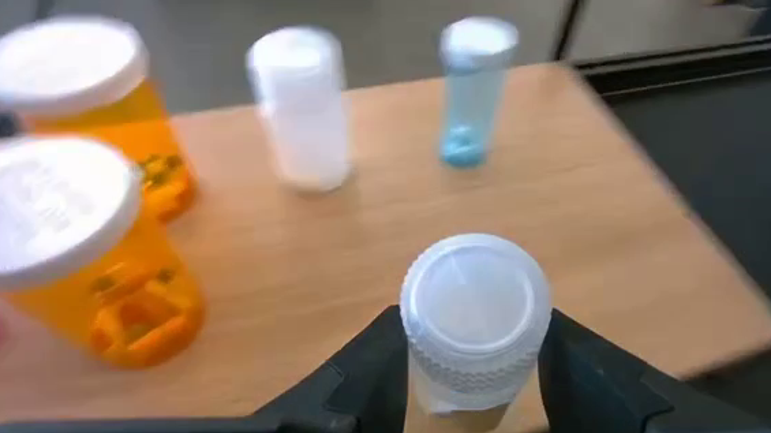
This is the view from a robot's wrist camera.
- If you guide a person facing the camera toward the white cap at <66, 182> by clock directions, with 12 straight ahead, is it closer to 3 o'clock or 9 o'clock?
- 3 o'clock.
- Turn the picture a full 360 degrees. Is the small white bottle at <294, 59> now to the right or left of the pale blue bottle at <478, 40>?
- Left.
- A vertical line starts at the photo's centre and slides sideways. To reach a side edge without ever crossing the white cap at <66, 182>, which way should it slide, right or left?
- Right.
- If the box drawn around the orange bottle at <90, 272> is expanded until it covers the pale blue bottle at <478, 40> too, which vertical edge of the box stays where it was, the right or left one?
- Left.
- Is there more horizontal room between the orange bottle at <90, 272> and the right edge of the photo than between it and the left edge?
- Yes.
